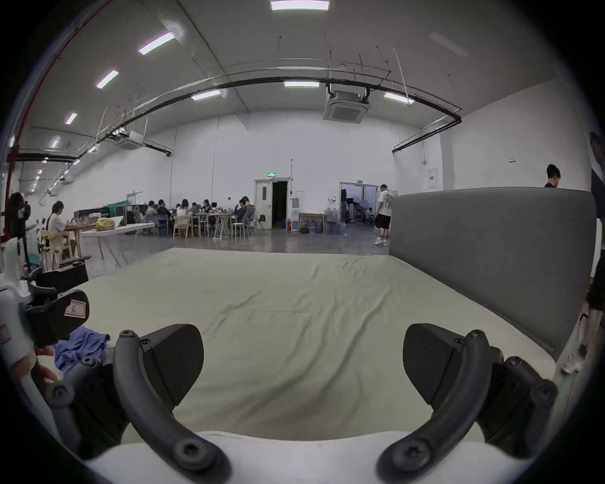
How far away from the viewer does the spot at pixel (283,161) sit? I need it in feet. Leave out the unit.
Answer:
23.1
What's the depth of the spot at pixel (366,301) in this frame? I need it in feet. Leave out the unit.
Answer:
2.1
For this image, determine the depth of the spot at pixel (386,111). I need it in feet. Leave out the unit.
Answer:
19.3
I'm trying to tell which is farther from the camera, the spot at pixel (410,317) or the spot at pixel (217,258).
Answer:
spot at pixel (217,258)
